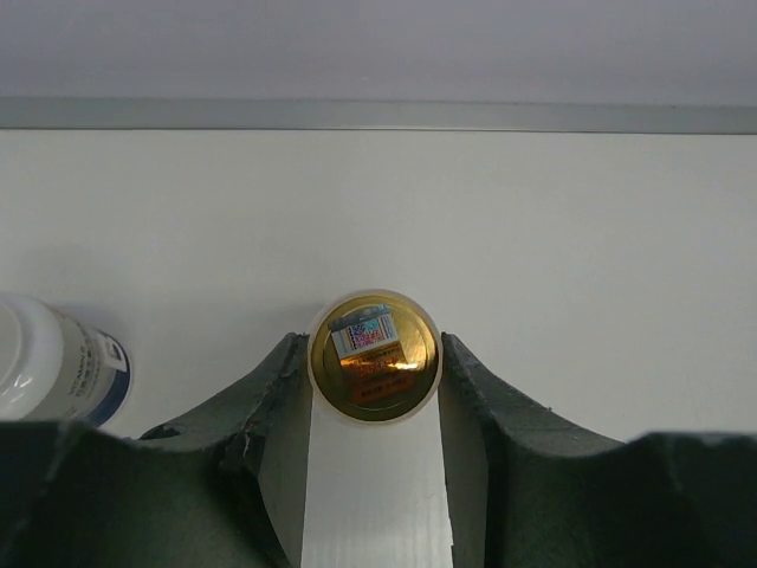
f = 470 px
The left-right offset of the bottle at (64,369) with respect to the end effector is 0.11 m left.
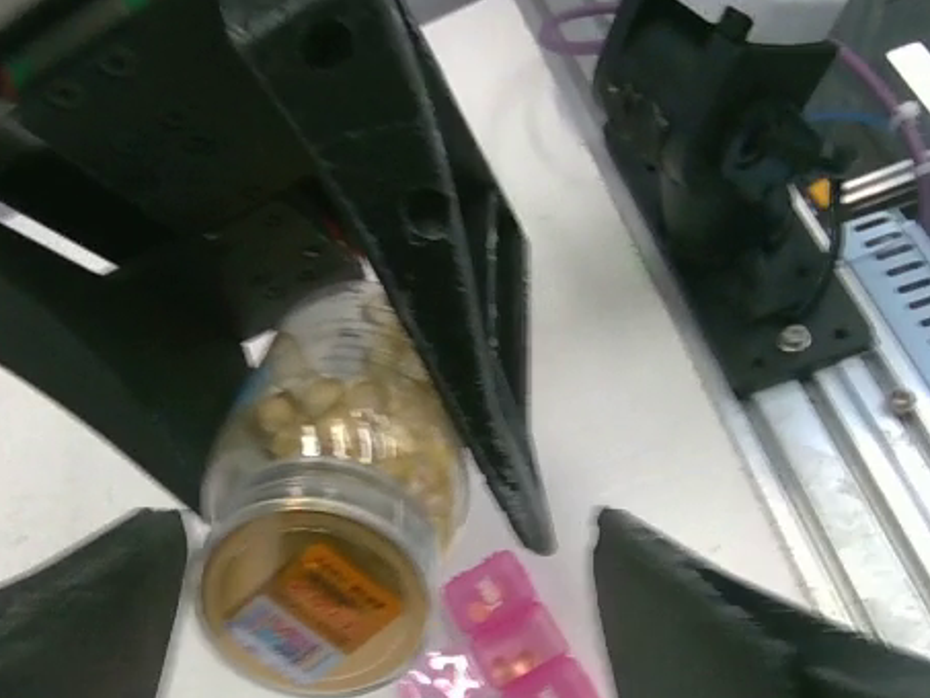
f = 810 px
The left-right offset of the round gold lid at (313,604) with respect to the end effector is 0.01 m left.
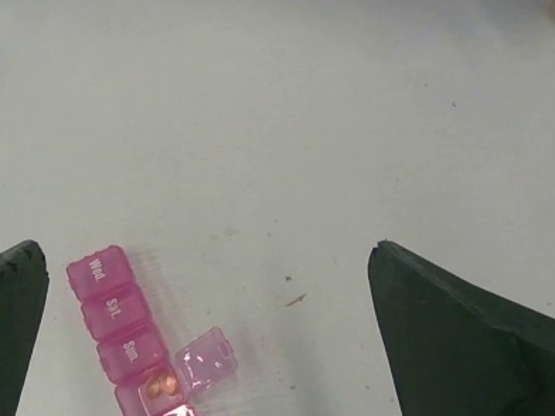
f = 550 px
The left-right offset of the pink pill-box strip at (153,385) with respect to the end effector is 0.04 m left.
